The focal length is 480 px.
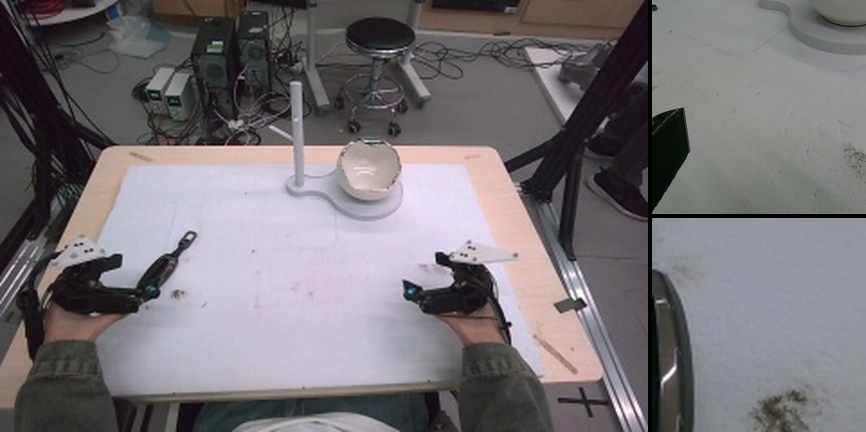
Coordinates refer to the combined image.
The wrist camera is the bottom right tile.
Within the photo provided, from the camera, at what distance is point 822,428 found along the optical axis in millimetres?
175

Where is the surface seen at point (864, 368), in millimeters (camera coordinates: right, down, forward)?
(39, 16, 194)

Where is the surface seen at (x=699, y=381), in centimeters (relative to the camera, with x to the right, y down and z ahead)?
(-2.2, 2.0, 17.5)

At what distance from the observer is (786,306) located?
0.203 meters

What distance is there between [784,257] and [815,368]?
0.056 meters

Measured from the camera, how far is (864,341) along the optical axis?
20.1cm

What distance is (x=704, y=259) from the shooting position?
0.685 ft

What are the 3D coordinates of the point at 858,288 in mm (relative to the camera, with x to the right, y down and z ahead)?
(42, -16, 217)

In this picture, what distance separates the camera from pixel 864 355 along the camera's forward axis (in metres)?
0.197

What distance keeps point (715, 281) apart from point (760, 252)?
0.028 metres

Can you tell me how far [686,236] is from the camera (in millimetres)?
214

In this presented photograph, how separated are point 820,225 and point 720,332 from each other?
0.083 metres

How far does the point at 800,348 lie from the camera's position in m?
0.193

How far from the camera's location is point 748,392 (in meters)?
0.176

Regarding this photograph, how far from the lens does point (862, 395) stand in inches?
7.34

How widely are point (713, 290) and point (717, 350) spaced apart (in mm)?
29
